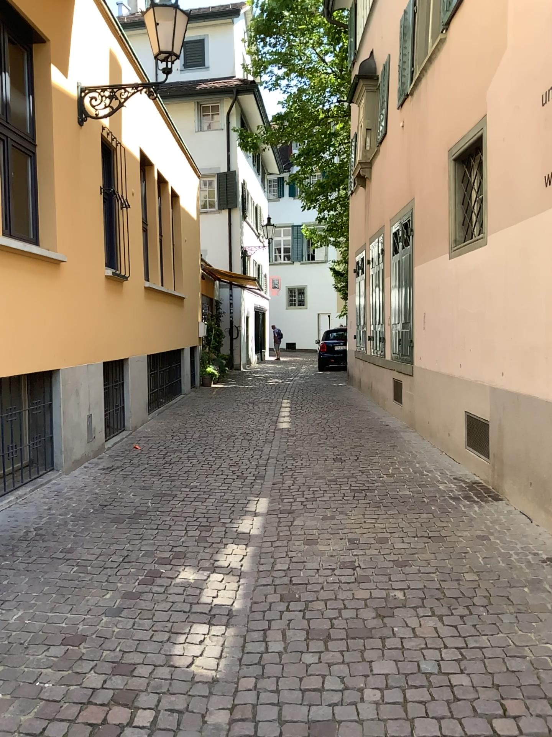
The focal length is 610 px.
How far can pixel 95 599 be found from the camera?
10.8 feet

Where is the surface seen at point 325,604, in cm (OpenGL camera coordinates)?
(25, -126, -325)

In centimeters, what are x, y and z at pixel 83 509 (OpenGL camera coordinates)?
(-150, -111, -474)

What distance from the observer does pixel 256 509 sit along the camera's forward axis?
16.0 ft

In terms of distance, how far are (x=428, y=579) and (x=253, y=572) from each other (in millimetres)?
1025

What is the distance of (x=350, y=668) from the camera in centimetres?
265

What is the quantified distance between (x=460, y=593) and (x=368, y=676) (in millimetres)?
937

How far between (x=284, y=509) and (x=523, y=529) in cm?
176

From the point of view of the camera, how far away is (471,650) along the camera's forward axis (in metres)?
2.74

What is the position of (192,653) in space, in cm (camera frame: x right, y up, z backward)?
(-38, -130, -279)

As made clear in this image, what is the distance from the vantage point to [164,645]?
9.36 feet

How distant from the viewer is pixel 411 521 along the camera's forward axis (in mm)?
4453

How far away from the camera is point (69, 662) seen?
8.86 feet

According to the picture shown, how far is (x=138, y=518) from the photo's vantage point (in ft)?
15.1

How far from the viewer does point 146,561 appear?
383cm
